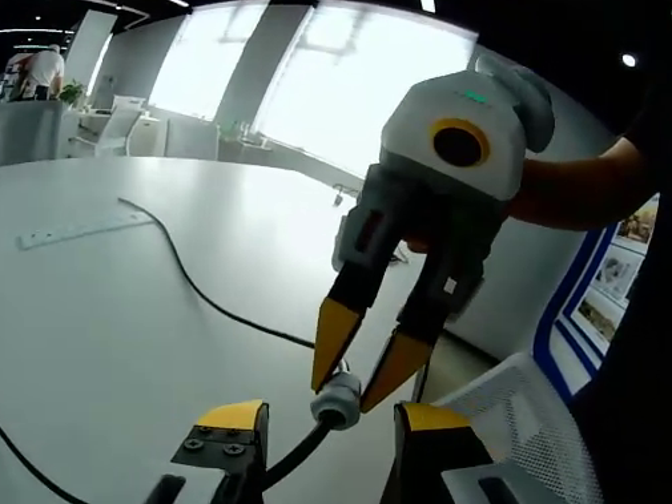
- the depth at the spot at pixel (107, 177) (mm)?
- 597 mm
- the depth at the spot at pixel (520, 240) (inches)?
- 76.7 in
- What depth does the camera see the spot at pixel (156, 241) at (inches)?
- 17.2 in
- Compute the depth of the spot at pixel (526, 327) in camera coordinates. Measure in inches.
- 78.4 in
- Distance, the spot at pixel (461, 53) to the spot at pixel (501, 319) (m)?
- 2.468 m
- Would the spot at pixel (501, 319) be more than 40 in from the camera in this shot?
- Yep
